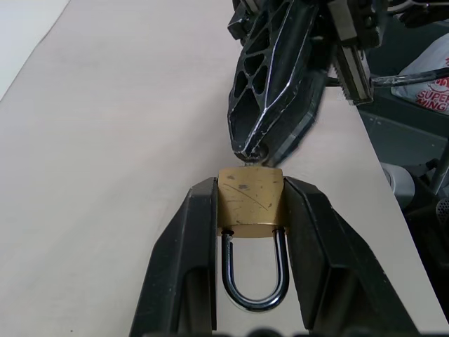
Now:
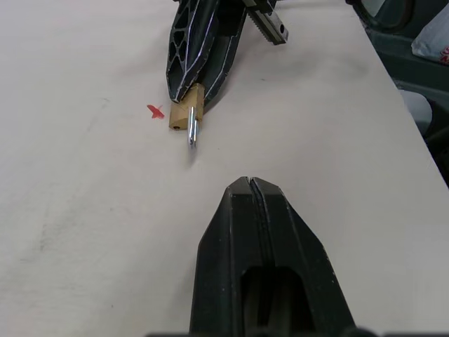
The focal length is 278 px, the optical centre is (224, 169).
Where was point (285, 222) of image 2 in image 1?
on the gripper
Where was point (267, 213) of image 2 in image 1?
on the gripper
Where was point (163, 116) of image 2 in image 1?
hidden
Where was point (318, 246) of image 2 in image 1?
on the gripper
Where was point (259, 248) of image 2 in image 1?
on the gripper
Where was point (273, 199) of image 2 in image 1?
on the gripper
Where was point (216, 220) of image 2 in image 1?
on the gripper
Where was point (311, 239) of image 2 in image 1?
on the gripper
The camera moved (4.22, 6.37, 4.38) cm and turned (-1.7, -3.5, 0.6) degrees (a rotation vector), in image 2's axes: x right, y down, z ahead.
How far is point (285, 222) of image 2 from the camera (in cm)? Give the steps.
In image 1: it moves with the camera, so can't triangulate
Depth: about 6.8 cm
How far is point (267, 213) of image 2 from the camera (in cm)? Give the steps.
In image 1: it moves with the camera, so can't triangulate
Depth: about 7.1 cm
